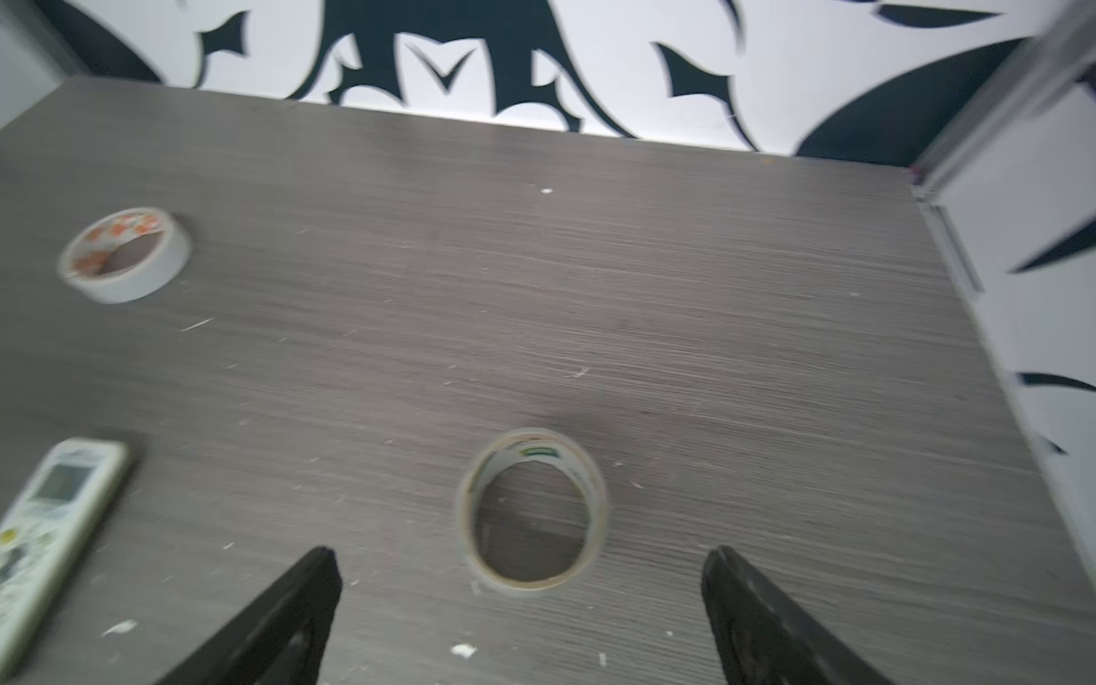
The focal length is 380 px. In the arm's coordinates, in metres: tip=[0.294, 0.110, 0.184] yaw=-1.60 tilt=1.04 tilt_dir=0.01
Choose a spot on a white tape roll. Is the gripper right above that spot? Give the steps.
White tape roll: pixel (542, 446)
Where the gripper would land: (534, 590)
Gap right in the picture ≈ 0.007 m
Gap up in the picture ≈ 0.076 m
Picture right, in the arm's axes = (cos(yaw), sin(yaw)) = (cos(-1.60), sin(-1.60)) = (-0.029, -1.000)
Picture up, in the arm's axes = (-sin(yaw), cos(yaw)) = (1.000, -0.029)
Move = gap right · picture right + gap up · picture up = 0.007 · (-0.029, -1.000) + 0.076 · (1.000, -0.029) = (0.076, -0.009) m
New position = tip + move = (0.294, 0.110) + (0.076, -0.009) = (0.370, 0.101) m
Length of the move = √(0.076² + (-0.009)²) = 0.077 m
Lined up (within 0.02 m)? 0.077 ≥ 0.02, so no
